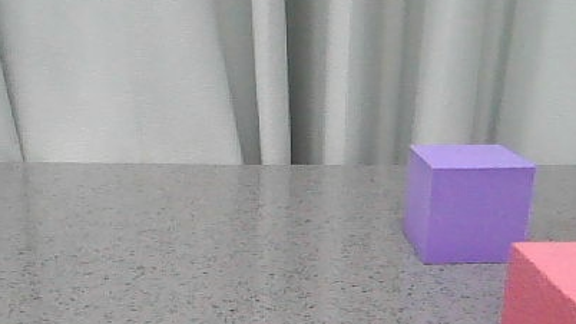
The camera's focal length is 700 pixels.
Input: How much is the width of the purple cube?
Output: about 7.7 cm
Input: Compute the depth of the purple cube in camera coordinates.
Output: about 40.8 cm
